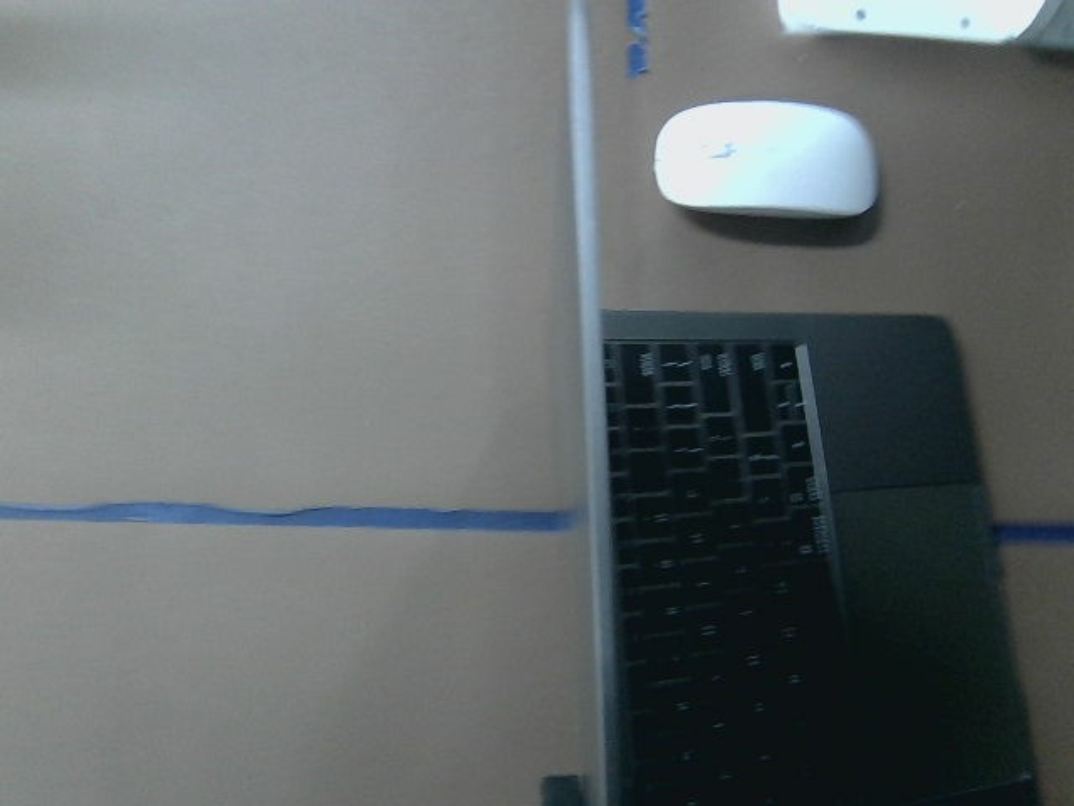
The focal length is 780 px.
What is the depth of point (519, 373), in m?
0.38
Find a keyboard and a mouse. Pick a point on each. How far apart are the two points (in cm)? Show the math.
Keyboard: at (729, 637), depth ≈ 34.4 cm
Mouse: at (740, 158), depth ≈ 38.3 cm
Gap in the image plane ≈ 22.4 cm
Depth gap = 38.3 - 34.4 = 3.9 cm
Straight-line distance = √(gap in the image plane² + depth gap²) = √(22.4² + 3.9²) = 22.7 cm
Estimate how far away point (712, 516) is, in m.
0.35
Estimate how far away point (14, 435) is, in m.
0.36
